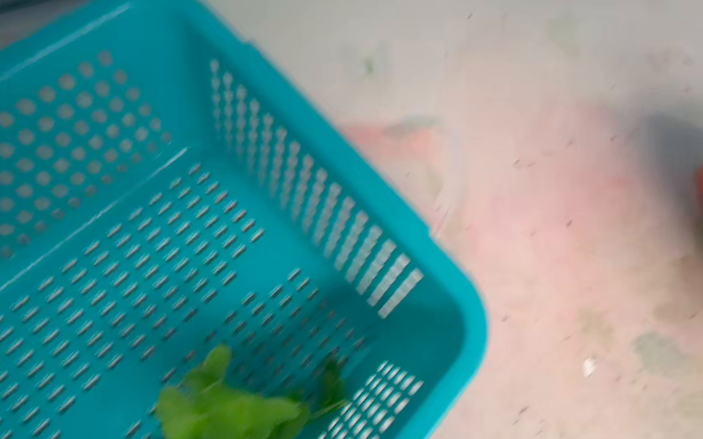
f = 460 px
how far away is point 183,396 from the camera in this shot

24 cm

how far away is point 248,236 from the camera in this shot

34 cm

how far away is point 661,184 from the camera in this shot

36 cm

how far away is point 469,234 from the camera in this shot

35 cm

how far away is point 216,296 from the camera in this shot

33 cm

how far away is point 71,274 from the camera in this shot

34 cm

